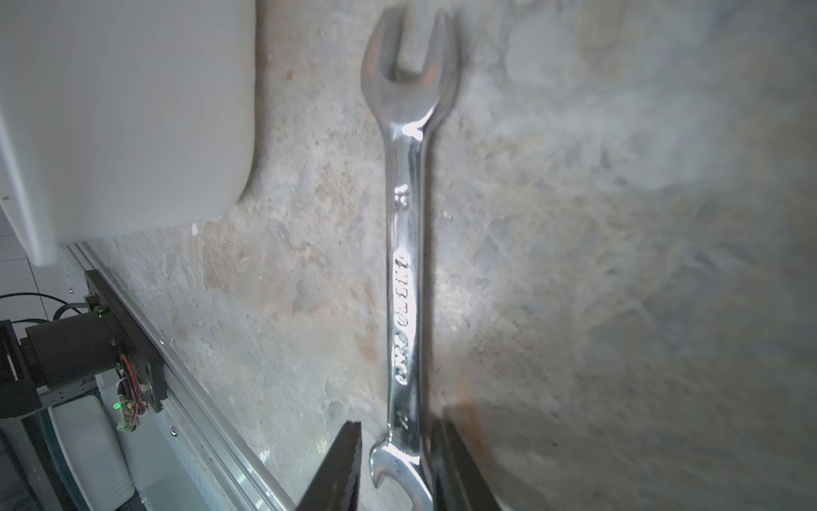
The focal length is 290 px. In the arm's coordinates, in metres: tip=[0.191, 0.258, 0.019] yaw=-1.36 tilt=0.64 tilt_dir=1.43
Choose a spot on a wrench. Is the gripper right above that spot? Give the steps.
Wrench: at (409, 107)
Spot straight below the gripper: (405, 423)
Offset right in the image ~ 0.002 m
Offset up in the image ~ 0.091 m
Image right, in the arm's axes = (cos(yaw), sin(yaw)) = (cos(-1.36), sin(-1.36)) = (0.209, -0.978)
Image up, in the arm's axes = (-sin(yaw), cos(yaw)) = (0.978, 0.209)
Move = offset right * image right + offset up * image up = 0.002 * (0.209, -0.978) + 0.091 * (0.978, 0.209) = (0.089, 0.017) m
Target = tip + move = (0.191, 0.258) + (0.089, 0.017) = (0.280, 0.275) m
Distance to move = sqrt(0.089**2 + 0.017**2) = 0.091 m
Lined up (within 0.02 m)? 0.091 >= 0.02, so no
